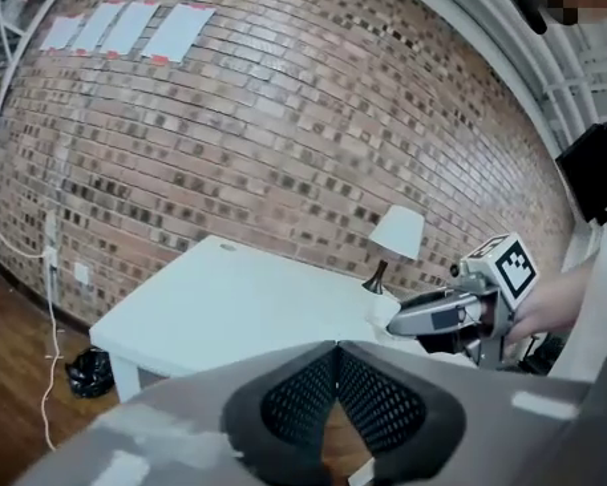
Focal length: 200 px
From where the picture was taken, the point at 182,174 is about 71.2 cm away.
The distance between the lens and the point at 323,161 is 77.4 cm.
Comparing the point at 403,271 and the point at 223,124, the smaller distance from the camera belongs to the point at 223,124.
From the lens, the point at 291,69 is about 66.6 cm away.
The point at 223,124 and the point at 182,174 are 24.8 cm apart.
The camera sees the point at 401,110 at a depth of 75.6 cm.
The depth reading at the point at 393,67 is 69.9 cm.
